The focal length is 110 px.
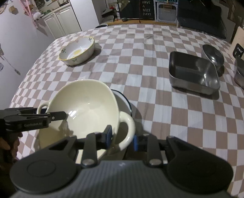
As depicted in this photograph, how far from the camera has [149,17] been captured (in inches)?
60.62

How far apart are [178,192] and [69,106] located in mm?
232

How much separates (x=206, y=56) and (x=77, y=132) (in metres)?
0.388

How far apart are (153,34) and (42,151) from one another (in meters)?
0.509

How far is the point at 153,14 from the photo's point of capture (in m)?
1.455

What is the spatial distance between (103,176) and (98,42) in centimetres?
49.5

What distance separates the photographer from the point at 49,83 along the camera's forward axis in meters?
0.356

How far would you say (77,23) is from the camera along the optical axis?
1.805 metres

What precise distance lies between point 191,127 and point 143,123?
10.8cm

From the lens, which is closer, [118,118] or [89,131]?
[118,118]

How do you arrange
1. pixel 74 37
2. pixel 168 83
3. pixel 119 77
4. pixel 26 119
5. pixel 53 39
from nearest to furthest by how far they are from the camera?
pixel 26 119, pixel 168 83, pixel 119 77, pixel 74 37, pixel 53 39

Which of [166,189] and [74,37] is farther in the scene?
[74,37]

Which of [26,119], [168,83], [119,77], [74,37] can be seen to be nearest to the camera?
[26,119]

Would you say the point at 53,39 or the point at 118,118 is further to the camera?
the point at 53,39

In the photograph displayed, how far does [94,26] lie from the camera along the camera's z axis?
184.5 centimetres

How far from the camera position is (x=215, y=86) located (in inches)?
8.09

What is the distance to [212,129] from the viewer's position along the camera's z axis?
19.2 centimetres

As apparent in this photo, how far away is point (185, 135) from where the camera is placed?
0.667ft

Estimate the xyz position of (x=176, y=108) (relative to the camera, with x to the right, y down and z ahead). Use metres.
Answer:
(0.124, 0.011, 0.235)

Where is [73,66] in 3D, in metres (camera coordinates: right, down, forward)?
(-0.175, -0.136, 0.372)

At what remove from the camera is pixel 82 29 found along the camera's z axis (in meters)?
1.941

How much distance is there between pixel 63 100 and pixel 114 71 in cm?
17.0

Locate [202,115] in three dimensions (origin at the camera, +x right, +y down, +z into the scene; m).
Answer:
(0.187, 0.029, 0.214)
